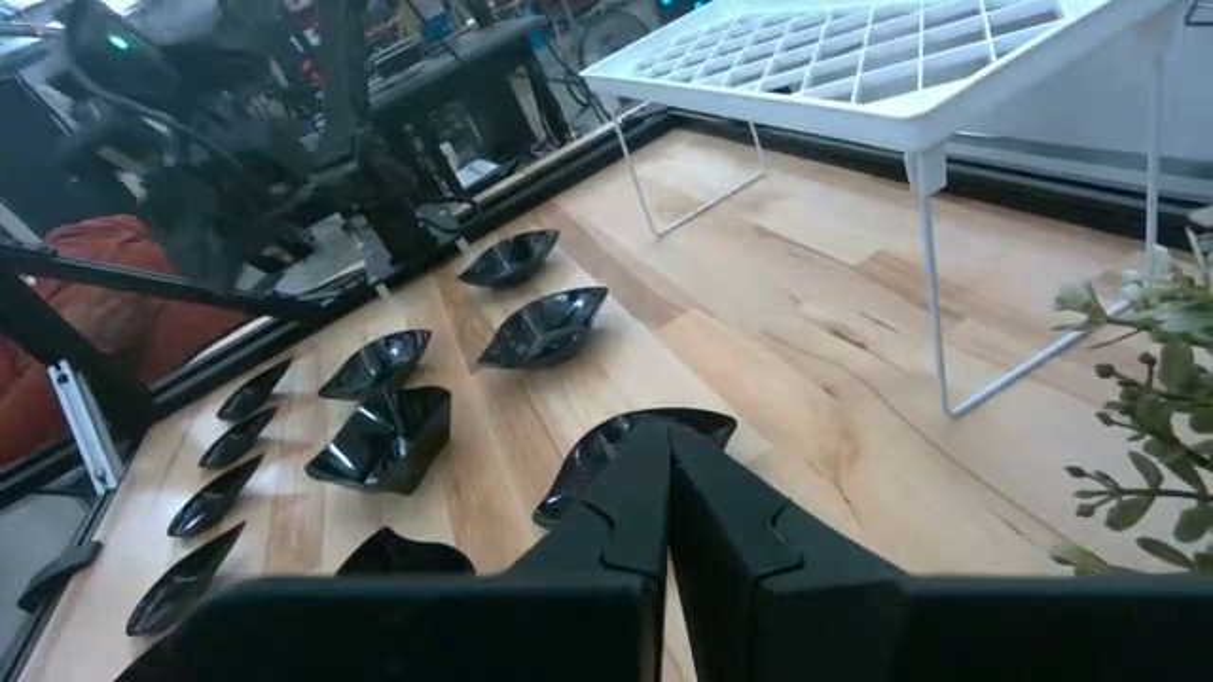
Input: How far from the camera would you say the white lattice rack seen at 878,74 is? Roughly is fine.
Output: ~262 mm
Input: 40 mm: is the bigger dark plate seen at 376,457 wider than that?
Output: yes
Input: I'm wondering how far the bigger dark plate seen at 376,457 is from the white lattice rack seen at 878,74. Roughly is fine.
Output: ~391 mm
